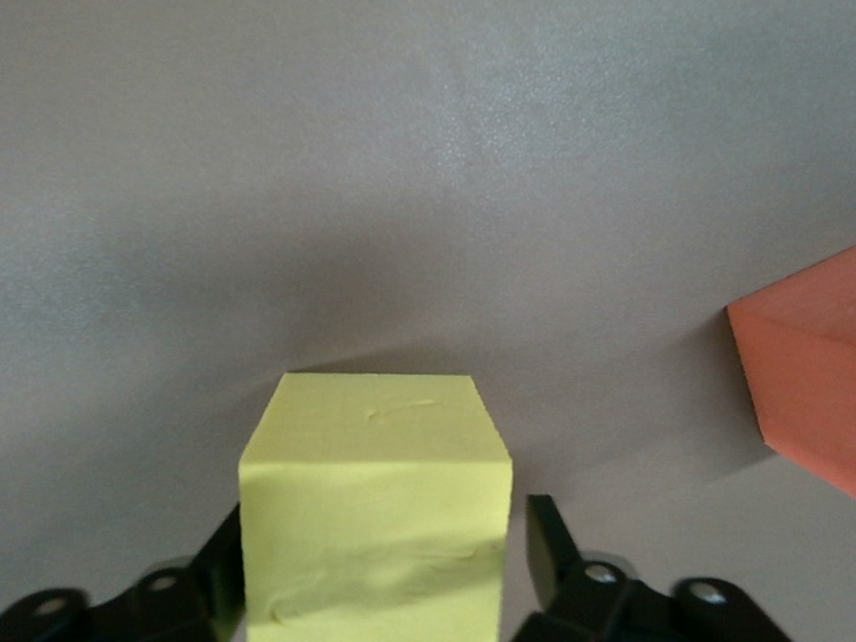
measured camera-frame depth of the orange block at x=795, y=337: 155mm
